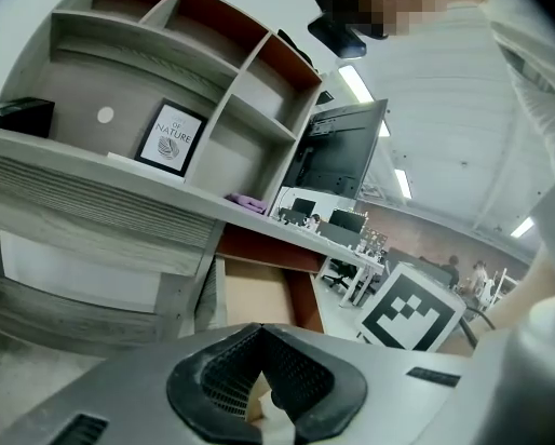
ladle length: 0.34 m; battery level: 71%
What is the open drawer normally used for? Storing things
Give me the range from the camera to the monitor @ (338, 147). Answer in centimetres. 98.9 cm
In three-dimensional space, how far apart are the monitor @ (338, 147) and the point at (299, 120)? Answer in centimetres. 54.8 cm
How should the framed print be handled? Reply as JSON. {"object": "framed print", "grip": "by the frame edges", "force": "gentle", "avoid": "pressing on the front"}
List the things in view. There is a wooden shelf unit, a framed print, a purple item, an open drawer, black screens, desks, a black-and-white marker and a black gripper.
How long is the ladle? 0.34 m
